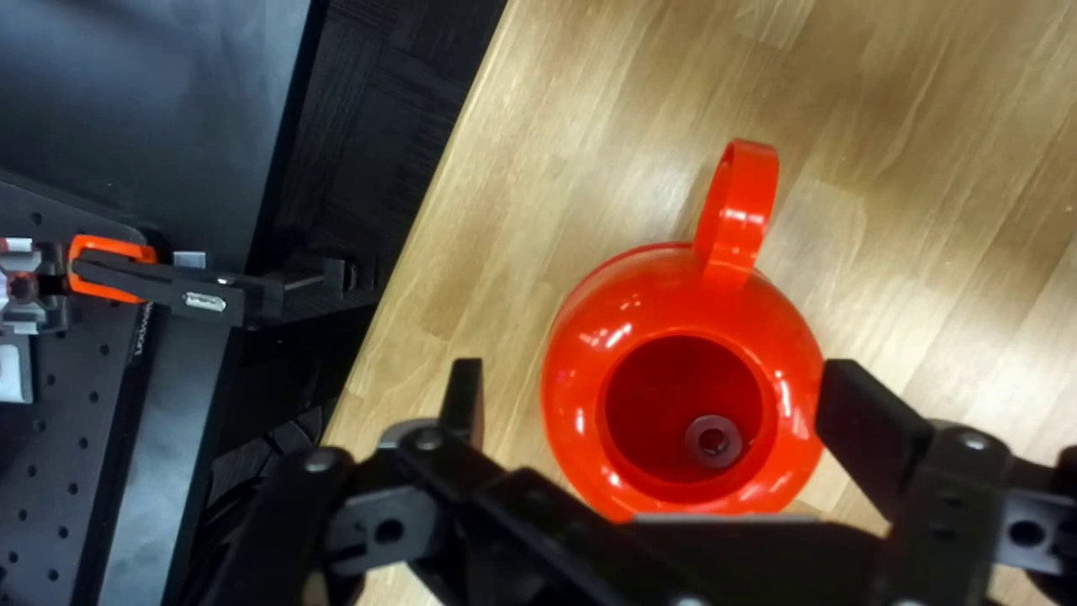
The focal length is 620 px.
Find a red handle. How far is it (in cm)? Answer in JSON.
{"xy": [738, 207], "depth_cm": 17.8}
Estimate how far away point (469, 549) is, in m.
0.096
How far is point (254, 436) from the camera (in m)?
0.501
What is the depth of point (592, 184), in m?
0.274
